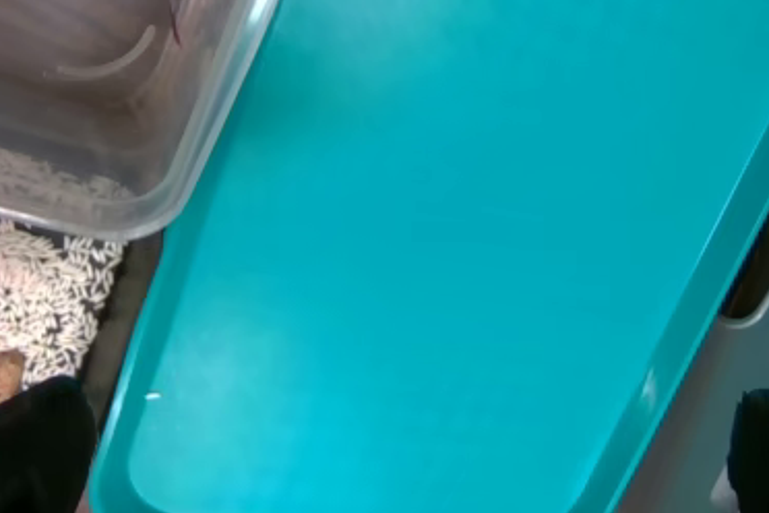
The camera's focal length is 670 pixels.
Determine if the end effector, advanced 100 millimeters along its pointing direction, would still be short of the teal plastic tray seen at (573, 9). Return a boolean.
True
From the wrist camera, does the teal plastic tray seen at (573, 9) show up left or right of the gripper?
Right.
